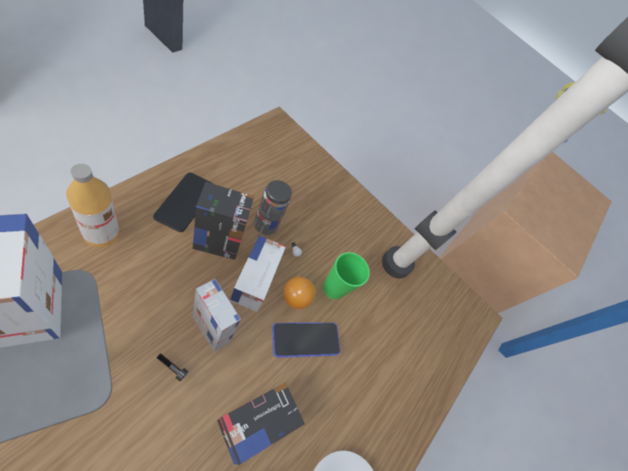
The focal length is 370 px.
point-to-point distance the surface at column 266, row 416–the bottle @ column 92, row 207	47.6 cm
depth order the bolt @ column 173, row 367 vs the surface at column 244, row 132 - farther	The surface at column 244, row 132
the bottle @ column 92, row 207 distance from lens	65.7 cm
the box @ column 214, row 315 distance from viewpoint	62.3 cm
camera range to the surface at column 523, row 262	166.8 cm
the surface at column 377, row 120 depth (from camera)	252.5 cm
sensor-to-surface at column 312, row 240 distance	94.3 cm
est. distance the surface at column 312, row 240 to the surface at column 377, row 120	181.9 cm
